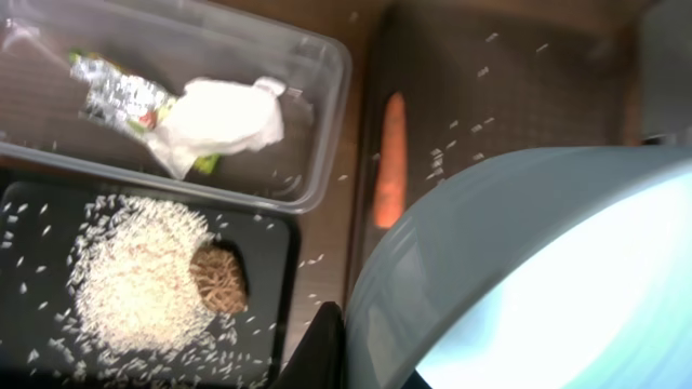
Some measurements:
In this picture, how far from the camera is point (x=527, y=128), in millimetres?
about 389 mm
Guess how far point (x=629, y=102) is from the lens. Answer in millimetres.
about 417 mm
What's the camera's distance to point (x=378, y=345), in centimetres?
about 6.5 cm
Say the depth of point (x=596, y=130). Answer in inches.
about 15.9 in
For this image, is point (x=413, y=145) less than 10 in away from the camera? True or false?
false
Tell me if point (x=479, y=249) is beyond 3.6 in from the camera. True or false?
false
